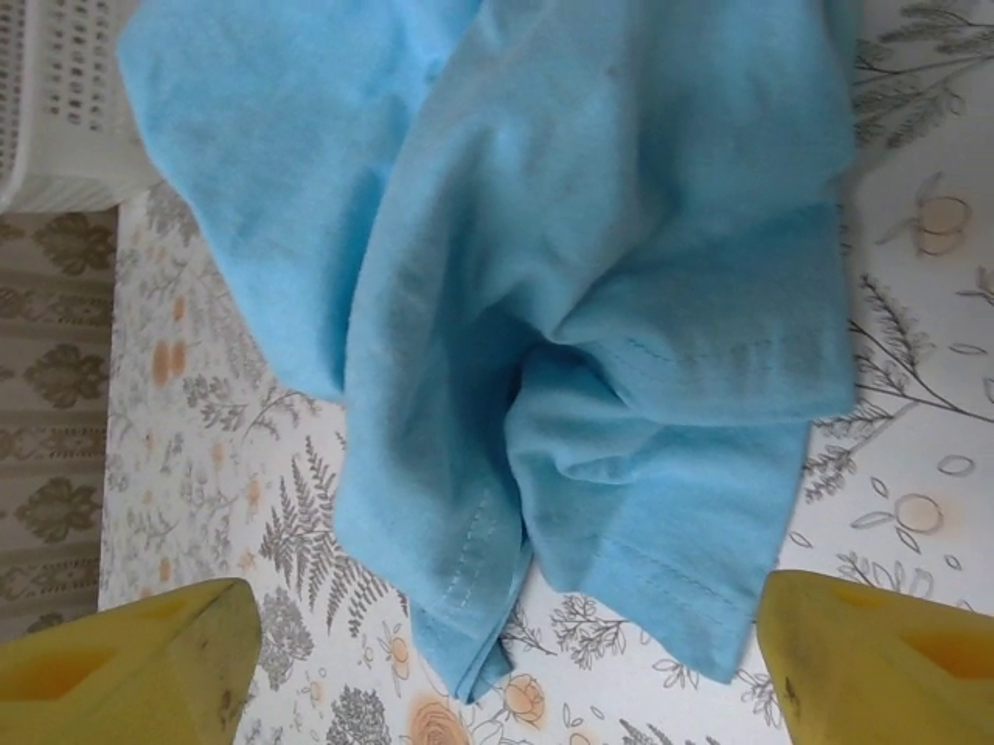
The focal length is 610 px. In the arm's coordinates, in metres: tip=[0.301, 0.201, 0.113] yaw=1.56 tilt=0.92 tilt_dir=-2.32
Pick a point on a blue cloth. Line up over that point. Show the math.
Blue cloth: at (530, 228)
Going straight down, the gripper lands at: (757, 532)
Error right in the image ≈ -0.018 m
Error up in the image ≈ 0.072 m
Image right, in the arm's axes = (cos(yaw), sin(yaw)) = (cos(1.56), sin(1.56)) = (0.011, 1.000)
Image up, in the arm's axes = (-sin(yaw), cos(yaw)) = (-1.000, 0.011)
Move = error right × image right + error up × image up = -0.018 × (0.011, 1.000) + 0.072 × (-1.000, 0.011) = (-0.072, -0.017) m
Goal = tip + move = (0.301, 0.201) + (-0.072, -0.017) = (0.229, 0.184) m
Distance to move = √((-0.072)² + (-0.017)²) = 0.074 m
Lined up before the move (within 0.02 m)? 0.074 ≥ 0.02, so no
